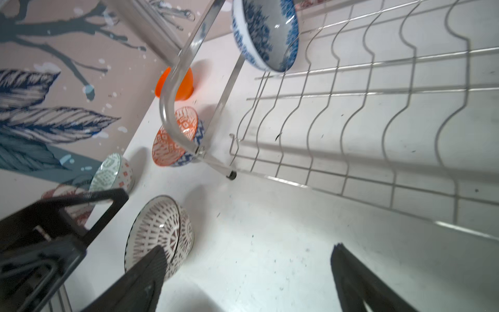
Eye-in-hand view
- The dish rack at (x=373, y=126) — depth? Tell me briefly.
- Maybe 0.21 m.
- In the camera on the hand, the bowl at (x=264, y=20) is how much up or down from the gripper center line? Answer in a sentence.
- Move 0.14 m up.
- Does the bowl at (x=264, y=20) lie on the left-hand or right-hand side of the gripper? Tell me briefly.
- Right, as far as I can tell.
- Relative to my gripper, is the dish rack on the left or the right? Tell me briefly.
- Right.
- Is the bowl at (x=264, y=20) beyond where the jaws end up after a 0.1 m advance along their pointing direction?
- Yes
